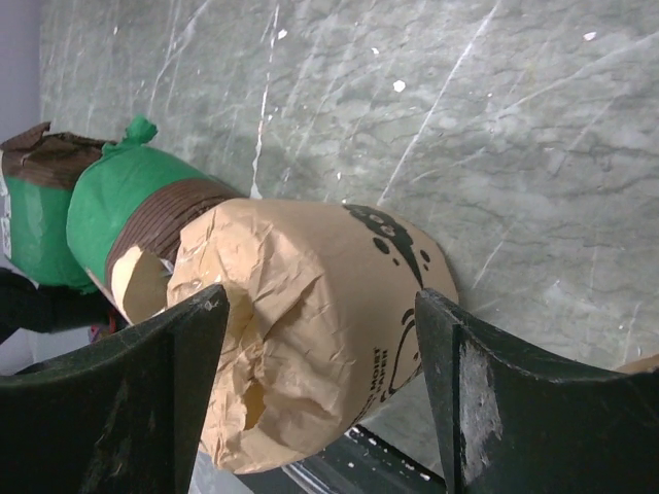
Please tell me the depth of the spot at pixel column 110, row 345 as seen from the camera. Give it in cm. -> 8.9
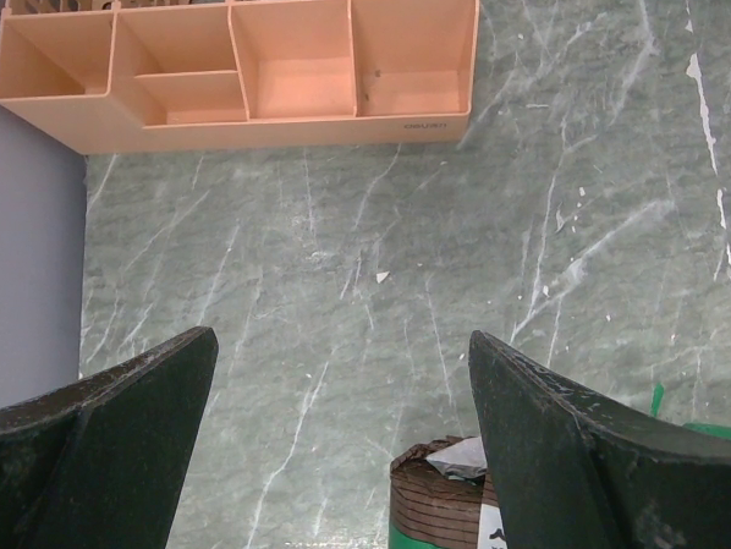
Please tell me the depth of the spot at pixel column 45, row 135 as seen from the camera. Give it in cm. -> 37.7
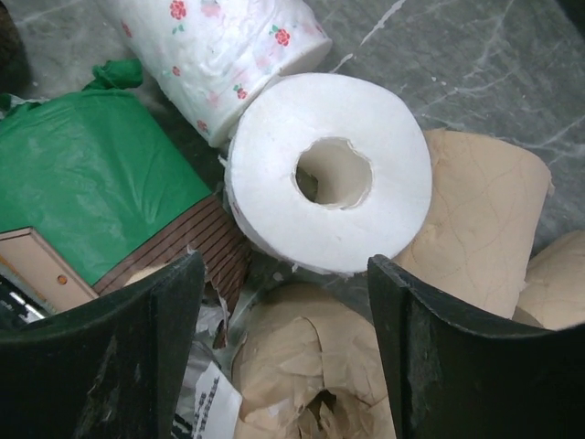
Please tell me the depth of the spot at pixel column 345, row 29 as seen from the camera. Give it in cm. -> 31.1
